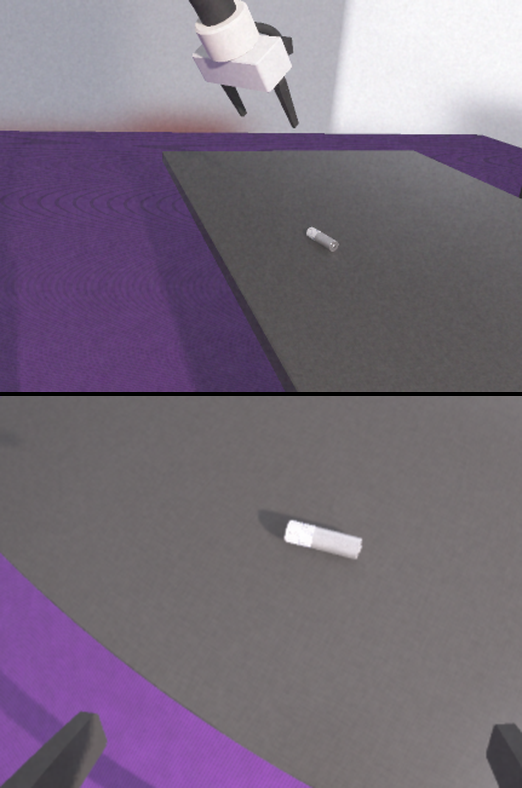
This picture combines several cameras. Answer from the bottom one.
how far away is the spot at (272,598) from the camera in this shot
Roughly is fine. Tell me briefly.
365 mm, roughly.
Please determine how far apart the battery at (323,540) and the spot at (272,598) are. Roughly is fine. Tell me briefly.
That's roughly 72 mm.
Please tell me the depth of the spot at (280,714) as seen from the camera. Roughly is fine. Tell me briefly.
The depth is 329 mm.
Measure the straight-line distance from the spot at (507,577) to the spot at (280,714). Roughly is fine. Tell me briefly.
The distance is about 260 mm.
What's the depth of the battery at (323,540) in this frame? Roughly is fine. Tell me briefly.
356 mm or so.
